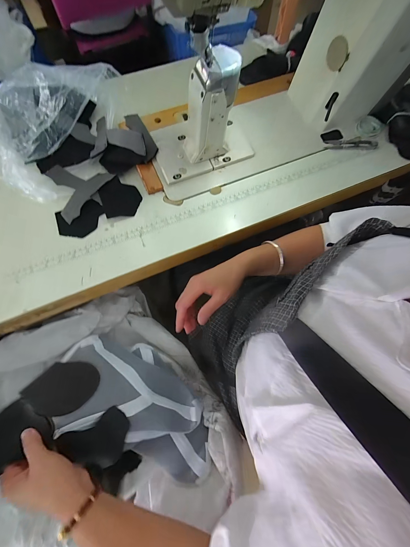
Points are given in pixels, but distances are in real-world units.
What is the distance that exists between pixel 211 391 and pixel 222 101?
526 millimetres

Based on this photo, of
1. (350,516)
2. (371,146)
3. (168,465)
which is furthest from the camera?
(371,146)

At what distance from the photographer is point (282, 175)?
0.51m

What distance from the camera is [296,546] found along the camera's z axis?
0.17 metres

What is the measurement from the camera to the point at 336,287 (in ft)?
0.90

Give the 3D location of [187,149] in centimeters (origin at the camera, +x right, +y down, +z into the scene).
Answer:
(-3.7, -25.9, 50.0)

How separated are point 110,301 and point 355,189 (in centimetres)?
58.9

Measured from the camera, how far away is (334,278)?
0.947 feet

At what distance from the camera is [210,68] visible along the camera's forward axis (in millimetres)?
342

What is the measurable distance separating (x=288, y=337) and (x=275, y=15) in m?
0.78

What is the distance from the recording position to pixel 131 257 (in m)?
0.44

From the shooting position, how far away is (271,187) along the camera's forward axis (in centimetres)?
50.0

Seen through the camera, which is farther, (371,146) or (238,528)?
(371,146)

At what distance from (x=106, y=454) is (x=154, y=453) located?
9.5 centimetres

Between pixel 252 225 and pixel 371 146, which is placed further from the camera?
pixel 371 146

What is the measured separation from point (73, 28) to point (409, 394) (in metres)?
1.70

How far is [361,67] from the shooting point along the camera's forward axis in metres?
0.41

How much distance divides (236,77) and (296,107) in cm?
25.5

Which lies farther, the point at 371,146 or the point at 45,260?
the point at 371,146

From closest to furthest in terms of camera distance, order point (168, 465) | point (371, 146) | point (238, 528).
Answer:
point (238, 528) < point (168, 465) < point (371, 146)

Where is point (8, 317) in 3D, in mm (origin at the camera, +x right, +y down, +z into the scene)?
(-329, 74, 399)

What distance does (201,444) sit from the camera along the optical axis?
0.44 meters

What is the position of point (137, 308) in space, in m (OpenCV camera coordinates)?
(-0.163, 0.084, 0.574)
